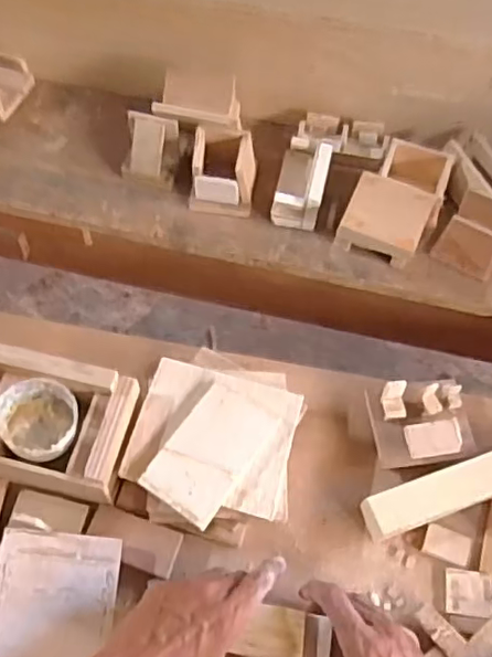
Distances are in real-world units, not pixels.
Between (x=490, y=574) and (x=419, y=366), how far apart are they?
3.247 ft

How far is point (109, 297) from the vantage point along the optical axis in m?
1.61

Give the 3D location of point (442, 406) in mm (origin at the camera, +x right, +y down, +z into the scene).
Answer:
(191, 76, 637)

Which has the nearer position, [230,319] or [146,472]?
[146,472]

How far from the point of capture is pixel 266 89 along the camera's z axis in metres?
0.78

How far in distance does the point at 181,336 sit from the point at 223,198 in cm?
88.3

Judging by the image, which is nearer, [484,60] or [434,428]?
[434,428]

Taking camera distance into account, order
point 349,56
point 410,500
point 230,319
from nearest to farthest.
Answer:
point 410,500
point 349,56
point 230,319

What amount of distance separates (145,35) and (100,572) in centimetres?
56.8

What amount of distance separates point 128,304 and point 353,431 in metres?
1.05

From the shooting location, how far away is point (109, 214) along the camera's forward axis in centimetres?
73.9

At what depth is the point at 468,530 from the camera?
0.61 meters

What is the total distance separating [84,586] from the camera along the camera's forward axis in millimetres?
527

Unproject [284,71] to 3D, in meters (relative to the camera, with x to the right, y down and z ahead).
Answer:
(0.043, -0.293, 0.761)

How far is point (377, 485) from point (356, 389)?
9.5 cm

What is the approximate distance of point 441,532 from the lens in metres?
0.60

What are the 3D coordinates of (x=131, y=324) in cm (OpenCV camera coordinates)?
(-27.9, -1.0, 159.5)

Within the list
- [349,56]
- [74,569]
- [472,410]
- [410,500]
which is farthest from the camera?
[349,56]

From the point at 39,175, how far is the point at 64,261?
0.16 meters

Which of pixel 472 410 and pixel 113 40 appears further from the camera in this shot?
pixel 113 40

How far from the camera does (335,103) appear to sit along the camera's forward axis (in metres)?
0.77

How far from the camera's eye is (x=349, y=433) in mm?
649

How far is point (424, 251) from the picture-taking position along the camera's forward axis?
72.8 cm
